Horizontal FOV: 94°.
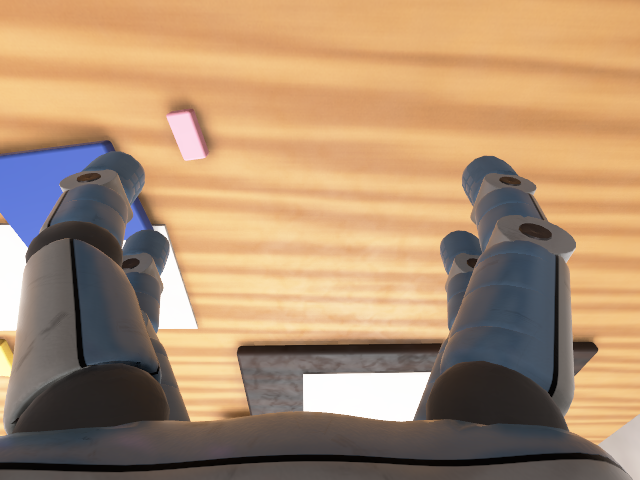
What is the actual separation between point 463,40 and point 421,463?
0.358m

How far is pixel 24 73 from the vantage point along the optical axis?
291 millimetres

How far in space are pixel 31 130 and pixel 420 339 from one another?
2.069 ft

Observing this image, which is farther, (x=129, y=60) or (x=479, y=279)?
(x=129, y=60)

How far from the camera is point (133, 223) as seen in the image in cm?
36.7

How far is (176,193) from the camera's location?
0.370m

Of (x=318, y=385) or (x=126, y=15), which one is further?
(x=318, y=385)

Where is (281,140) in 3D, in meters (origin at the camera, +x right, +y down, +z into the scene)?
(-0.043, -0.112, 0.337)

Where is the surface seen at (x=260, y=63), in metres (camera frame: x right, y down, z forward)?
(-0.058, -0.173, 0.293)

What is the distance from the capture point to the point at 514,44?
0.291 m

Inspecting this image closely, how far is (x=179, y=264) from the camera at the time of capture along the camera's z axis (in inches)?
17.14

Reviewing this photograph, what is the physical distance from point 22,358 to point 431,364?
0.623 metres

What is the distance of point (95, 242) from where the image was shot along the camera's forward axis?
0.239 ft

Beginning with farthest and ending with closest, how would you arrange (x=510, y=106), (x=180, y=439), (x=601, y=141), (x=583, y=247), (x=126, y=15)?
(x=583, y=247) > (x=601, y=141) > (x=510, y=106) > (x=126, y=15) > (x=180, y=439)

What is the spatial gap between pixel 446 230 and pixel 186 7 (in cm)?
38.4

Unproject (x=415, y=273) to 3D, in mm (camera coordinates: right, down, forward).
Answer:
(148, 52, 461)

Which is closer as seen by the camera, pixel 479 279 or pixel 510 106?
pixel 479 279

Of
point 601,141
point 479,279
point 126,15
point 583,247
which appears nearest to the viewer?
point 479,279

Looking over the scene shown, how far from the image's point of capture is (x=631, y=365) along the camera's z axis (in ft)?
2.080

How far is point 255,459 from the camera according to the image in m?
0.030

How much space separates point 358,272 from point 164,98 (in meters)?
0.329

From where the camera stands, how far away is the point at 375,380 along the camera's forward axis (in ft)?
1.925

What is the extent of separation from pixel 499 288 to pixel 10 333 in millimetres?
739
